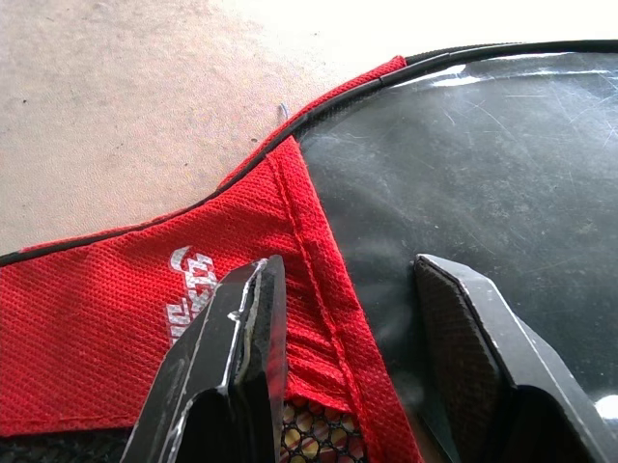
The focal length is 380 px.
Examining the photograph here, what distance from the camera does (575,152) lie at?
0.11 m

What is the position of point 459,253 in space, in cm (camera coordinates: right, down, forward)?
(4.2, 0.6, 10.1)

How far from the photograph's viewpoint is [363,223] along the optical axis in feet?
0.34

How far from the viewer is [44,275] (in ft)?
0.35

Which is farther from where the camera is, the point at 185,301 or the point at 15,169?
the point at 15,169

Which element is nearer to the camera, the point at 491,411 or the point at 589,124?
the point at 491,411

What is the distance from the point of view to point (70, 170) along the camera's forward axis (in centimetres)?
13.3

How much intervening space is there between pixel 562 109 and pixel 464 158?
0.04 m

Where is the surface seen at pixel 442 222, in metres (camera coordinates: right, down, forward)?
(0.038, -0.003, 0.105)

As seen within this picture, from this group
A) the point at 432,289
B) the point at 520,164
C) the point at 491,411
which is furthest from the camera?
the point at 520,164

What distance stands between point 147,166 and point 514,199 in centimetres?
11.8

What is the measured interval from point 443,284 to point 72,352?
9.2 centimetres

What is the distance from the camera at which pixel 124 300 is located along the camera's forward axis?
0.10 m

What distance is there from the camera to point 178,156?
0.439 feet

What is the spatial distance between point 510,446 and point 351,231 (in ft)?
0.20

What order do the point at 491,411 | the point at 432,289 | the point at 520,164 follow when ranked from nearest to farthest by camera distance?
the point at 491,411
the point at 432,289
the point at 520,164

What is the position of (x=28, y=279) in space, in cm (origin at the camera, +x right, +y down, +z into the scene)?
(-7.8, 1.3, 10.7)

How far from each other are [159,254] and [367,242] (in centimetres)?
5.7

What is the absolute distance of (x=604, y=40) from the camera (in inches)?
5.17

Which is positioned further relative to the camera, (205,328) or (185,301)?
(185,301)

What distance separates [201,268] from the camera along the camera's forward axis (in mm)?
102

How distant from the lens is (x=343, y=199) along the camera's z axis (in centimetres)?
10.8

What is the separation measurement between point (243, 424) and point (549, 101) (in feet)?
0.43
